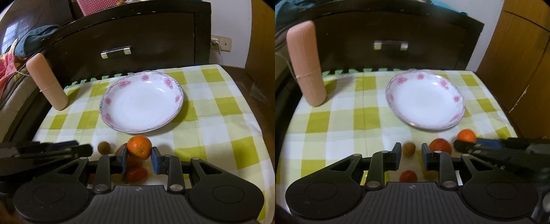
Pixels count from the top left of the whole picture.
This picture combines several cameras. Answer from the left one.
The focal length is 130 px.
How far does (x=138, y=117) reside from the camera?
0.894 feet

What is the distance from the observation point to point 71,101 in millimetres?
374

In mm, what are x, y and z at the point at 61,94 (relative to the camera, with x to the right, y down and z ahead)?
(-232, -77, 333)

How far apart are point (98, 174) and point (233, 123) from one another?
26.5 cm

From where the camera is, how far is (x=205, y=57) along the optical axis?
0.31 metres

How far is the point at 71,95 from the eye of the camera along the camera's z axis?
393 mm

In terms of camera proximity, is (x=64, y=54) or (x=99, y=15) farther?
(x=64, y=54)

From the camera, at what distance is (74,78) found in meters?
0.44

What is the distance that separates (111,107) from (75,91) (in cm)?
20.1

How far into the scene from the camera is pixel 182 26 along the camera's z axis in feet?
0.84

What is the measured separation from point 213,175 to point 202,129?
7.32 inches

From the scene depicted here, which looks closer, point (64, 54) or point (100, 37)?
point (100, 37)

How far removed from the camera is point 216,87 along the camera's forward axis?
279mm

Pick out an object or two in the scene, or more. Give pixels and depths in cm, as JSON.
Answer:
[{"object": "table", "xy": [215, 107], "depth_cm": 24.9}, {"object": "white plate", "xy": [178, 96], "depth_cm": 25.5}, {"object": "pink tube", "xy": [46, 83], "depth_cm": 27.2}]

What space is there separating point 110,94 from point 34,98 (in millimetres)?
303

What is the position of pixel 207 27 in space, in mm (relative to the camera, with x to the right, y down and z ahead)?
(186, -246, 239)

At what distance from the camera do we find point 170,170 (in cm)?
7.7

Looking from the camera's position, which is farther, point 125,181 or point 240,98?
point 240,98
